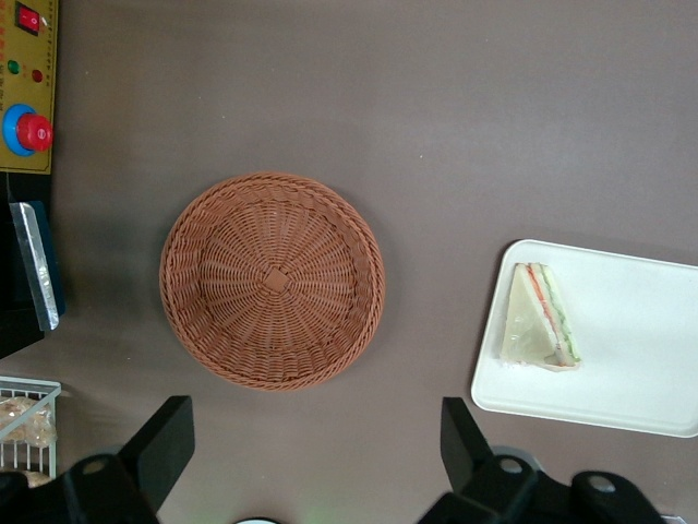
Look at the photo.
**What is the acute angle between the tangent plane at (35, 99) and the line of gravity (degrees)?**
4

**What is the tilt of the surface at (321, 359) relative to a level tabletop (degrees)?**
47

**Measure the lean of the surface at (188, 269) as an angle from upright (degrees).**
37

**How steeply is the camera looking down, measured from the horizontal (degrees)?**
78

